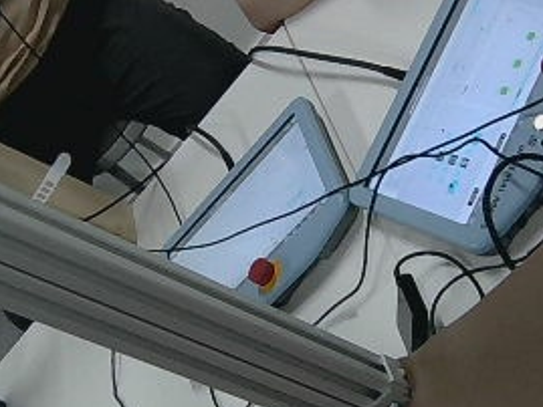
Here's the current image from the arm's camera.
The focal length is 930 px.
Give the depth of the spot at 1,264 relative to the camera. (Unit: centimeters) about 51.4 cm
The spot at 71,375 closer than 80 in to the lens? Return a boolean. true
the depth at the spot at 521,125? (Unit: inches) about 31.8 in
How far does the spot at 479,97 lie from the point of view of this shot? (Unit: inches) about 34.3 in
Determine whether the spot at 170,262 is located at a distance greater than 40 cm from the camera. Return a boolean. true
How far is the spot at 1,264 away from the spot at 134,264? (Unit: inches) about 3.0 in
